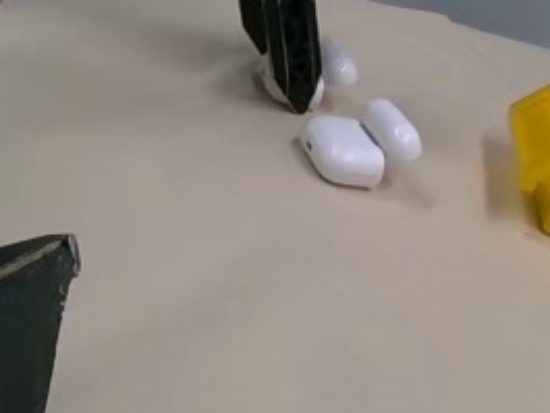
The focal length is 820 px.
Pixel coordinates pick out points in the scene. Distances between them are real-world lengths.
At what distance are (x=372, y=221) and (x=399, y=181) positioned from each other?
5.5 centimetres

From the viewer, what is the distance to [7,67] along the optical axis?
411mm

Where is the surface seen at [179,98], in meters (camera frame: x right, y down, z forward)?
(-0.051, -0.058, 0.442)

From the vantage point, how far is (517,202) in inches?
18.09

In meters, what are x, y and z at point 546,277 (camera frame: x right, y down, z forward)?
(0.132, 0.034, 0.390)

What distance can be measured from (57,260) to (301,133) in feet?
1.115

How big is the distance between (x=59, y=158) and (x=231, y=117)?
0.116 metres

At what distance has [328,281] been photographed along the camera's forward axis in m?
0.330

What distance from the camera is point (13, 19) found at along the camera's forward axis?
0.467m

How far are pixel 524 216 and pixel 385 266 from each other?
0.427 feet

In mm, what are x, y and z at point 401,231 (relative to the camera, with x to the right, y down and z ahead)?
(61, 12, 388)

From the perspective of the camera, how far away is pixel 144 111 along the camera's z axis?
416mm

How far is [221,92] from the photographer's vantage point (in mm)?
468

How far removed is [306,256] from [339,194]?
0.221 ft

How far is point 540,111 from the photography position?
481 mm

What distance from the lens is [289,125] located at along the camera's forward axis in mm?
455

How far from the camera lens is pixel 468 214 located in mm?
426
